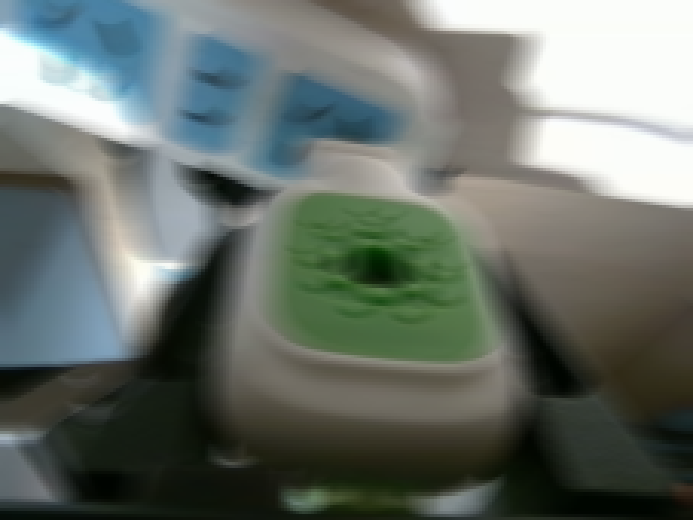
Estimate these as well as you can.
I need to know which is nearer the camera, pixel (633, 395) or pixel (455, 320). Pixel (455, 320) is closer to the camera.
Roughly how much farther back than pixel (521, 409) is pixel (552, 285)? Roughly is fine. 133 cm, approximately.
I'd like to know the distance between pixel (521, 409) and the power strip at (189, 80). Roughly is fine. It comes to 11 cm.
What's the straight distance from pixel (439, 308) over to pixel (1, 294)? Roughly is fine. That's roughly 104 cm.
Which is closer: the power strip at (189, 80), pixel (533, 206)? I'd say the power strip at (189, 80).
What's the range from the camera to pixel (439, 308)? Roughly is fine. Estimated at 8 cm.
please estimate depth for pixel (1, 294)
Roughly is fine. 86 cm.
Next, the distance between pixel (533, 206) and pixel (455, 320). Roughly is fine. Around 125 cm, point to point.
